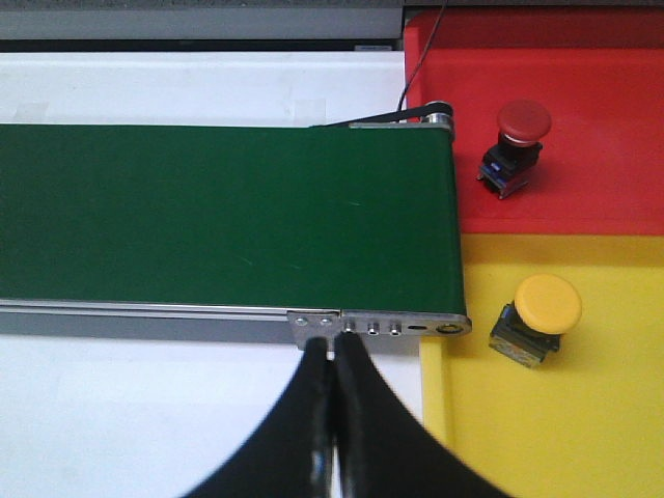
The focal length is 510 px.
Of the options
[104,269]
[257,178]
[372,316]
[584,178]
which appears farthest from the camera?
[584,178]

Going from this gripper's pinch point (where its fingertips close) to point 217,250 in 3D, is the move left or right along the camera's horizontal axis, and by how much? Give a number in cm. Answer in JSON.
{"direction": "left", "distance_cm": 7.7}

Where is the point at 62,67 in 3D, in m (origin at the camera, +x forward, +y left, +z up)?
(0.545, 0.281, 0.179)

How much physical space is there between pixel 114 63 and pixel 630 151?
509mm

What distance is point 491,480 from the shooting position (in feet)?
1.067

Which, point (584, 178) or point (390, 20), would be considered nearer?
point (584, 178)

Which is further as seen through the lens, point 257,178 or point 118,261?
point 257,178

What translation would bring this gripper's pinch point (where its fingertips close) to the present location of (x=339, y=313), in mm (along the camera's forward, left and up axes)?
(200, -4, -16)

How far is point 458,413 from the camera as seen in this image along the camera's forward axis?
1.137 ft

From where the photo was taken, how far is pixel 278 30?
1.744 feet

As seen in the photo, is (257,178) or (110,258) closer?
(110,258)

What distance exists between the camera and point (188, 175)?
373mm

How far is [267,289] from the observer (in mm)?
326

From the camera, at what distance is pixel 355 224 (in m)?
0.347

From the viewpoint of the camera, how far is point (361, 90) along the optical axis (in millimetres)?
506

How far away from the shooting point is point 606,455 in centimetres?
32.8

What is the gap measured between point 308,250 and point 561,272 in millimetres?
201

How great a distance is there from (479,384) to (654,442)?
0.365 ft

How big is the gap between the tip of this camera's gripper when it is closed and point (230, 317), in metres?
0.229

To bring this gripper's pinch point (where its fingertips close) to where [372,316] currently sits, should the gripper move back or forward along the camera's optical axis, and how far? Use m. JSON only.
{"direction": "forward", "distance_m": 0.196}

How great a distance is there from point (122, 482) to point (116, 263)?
5.69 inches

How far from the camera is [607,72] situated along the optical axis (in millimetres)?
497

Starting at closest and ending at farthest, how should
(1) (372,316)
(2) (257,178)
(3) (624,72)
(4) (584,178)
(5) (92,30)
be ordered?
(1) (372,316) → (2) (257,178) → (4) (584,178) → (3) (624,72) → (5) (92,30)

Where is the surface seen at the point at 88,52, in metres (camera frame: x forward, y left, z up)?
(0.557, 0.259, 0.199)

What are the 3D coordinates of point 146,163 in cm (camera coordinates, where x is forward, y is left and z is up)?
(38.0, 13.5, 5.5)

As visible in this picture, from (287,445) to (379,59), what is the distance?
505 mm

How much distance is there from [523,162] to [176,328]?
29.6cm
